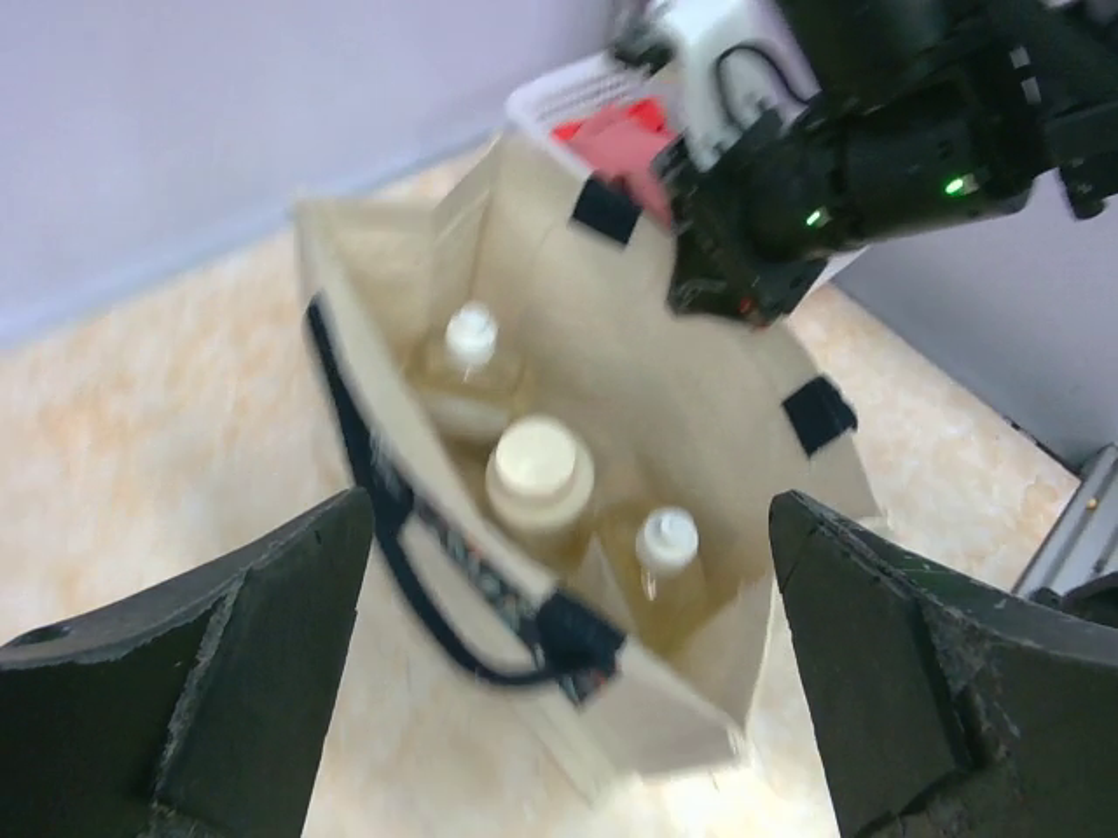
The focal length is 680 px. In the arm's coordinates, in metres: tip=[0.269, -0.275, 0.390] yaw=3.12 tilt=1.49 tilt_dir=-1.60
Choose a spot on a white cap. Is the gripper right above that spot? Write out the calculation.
White cap: at (669, 533)
Where the gripper would land: (498, 771)
Offset right in the image ≈ 0.075 m
Offset up in the image ≈ 0.088 m
Image right, in the arm's axes = (cos(yaw), sin(yaw)) = (cos(3.12), sin(3.12)) = (-1.000, 0.022)
Image up, in the arm's axes = (-sin(yaw), cos(yaw)) = (-0.022, -1.000)
Move = offset right × image right + offset up × image up = 0.075 × (-1.000, 0.022) + 0.088 × (-0.022, -1.000) = (-0.077, -0.086) m
Target = tip + move = (0.269, -0.275) + (-0.077, -0.086) = (0.192, -0.361) m
Length of the move = √((-0.077)² + (-0.086)²) = 0.115 m
Lined up (within 0.02 m)? 0.115 ≥ 0.02, so no
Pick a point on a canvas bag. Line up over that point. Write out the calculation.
Canvas bag: at (704, 411)
Where the gripper would land: (498, 771)
Offset right in the image ≈ 0.113 m
Offset up in the image ≈ 0.188 m
Image right, in the arm's axes = (cos(yaw), sin(yaw)) = (cos(3.12), sin(3.12)) = (-1.000, 0.022)
Image up, in the arm's axes = (-sin(yaw), cos(yaw)) = (-0.022, -1.000)
Move = offset right × image right + offset up × image up = 0.113 × (-1.000, 0.022) + 0.188 × (-0.022, -1.000) = (-0.117, -0.186) m
Target = tip + move = (0.269, -0.275) + (-0.117, -0.186) = (0.152, -0.461) m
Length of the move = √((-0.117)² + (-0.186)²) = 0.220 m
Already lined up (within 0.02 m)? 0.220 ≥ 0.02, so no
